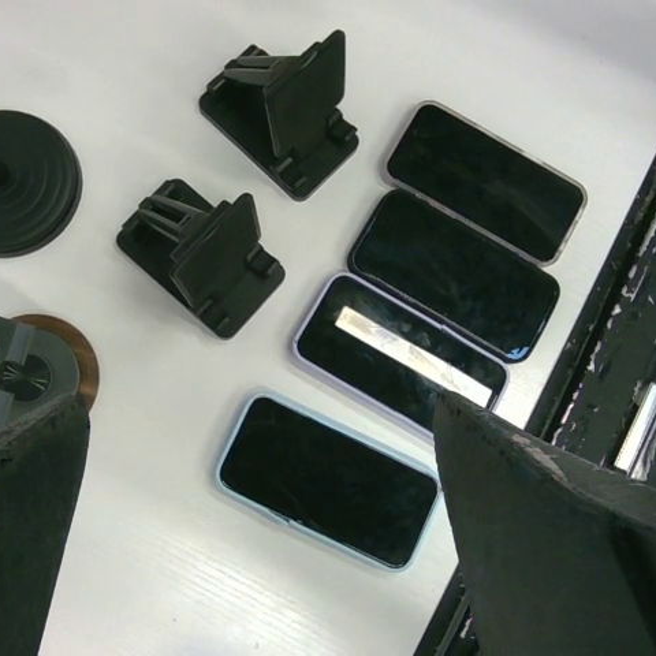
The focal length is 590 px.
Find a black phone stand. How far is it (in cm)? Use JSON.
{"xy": [271, 99], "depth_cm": 35.7}
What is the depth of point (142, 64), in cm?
46.4
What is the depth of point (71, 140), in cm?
45.3
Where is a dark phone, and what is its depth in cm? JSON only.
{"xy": [424, 256], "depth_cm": 43.8}
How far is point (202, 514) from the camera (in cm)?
41.5
